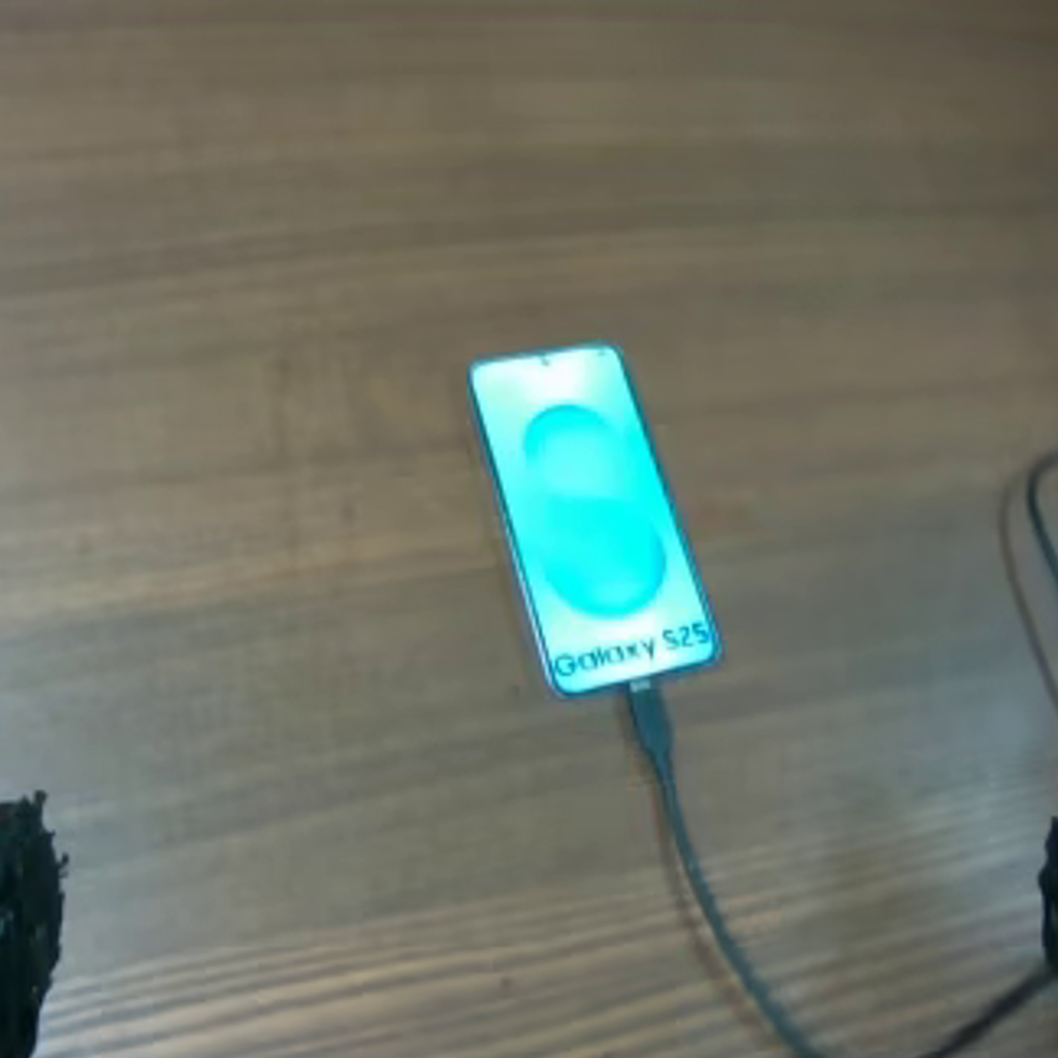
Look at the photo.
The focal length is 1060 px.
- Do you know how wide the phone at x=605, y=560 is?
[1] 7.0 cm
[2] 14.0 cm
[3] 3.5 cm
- 1
